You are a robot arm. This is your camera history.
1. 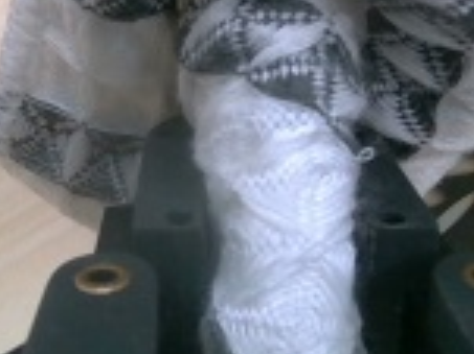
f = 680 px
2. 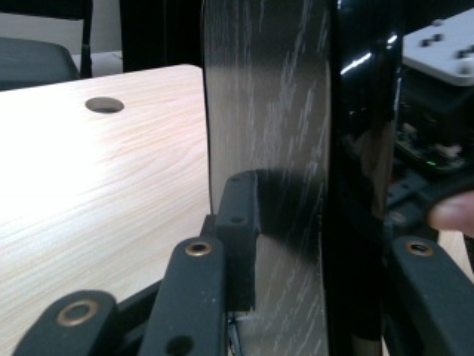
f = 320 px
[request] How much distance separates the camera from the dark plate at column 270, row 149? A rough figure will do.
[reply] around 9 centimeters
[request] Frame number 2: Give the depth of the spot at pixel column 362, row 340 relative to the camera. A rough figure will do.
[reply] around 7 centimeters
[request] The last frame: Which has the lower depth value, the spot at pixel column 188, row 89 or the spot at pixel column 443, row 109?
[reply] the spot at pixel column 443, row 109
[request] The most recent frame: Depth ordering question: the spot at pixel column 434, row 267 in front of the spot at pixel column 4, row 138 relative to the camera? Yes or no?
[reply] yes
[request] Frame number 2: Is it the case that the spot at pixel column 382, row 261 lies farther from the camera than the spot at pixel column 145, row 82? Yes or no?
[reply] no
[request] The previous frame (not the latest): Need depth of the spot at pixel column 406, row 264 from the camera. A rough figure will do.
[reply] around 8 centimeters
